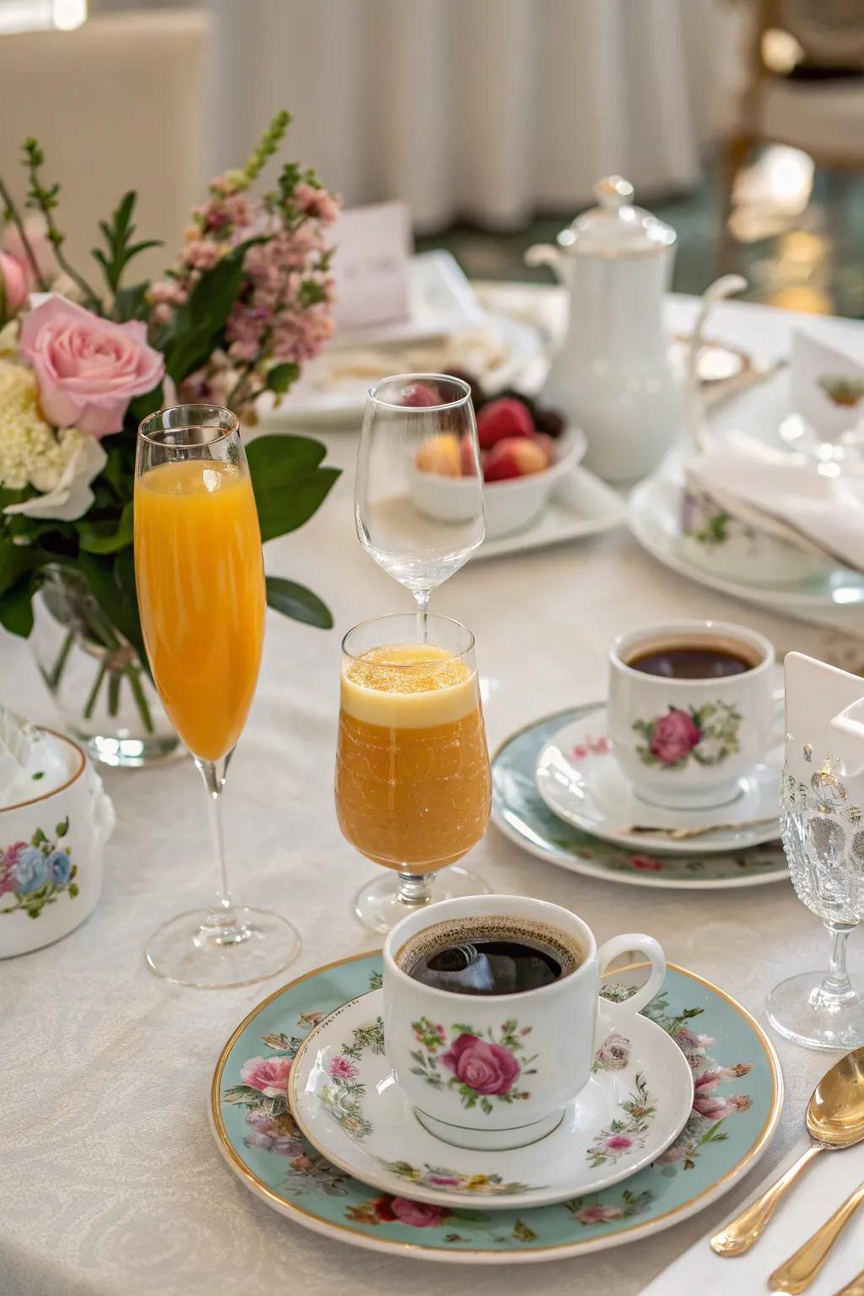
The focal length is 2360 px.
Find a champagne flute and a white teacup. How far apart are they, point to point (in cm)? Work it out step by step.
Champagne flute: at (202, 659), depth ≈ 100.2 cm
White teacup: at (503, 1033), depth ≈ 83.8 cm
Difference in the image plane ≈ 18.0 cm
Depth difference = 100.2 − 83.8 = 16.4 cm
Straight-line distance = √(difference in the image plane² + depth difference²) = √(18.0² + 16.4²) = 24.4 cm
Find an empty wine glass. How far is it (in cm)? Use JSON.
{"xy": [420, 483], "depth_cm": 100.3}
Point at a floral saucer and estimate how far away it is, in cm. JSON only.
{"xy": [474, 1228], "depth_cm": 82.7}
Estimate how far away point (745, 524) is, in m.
1.288
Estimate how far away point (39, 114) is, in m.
1.802
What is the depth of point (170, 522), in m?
0.978
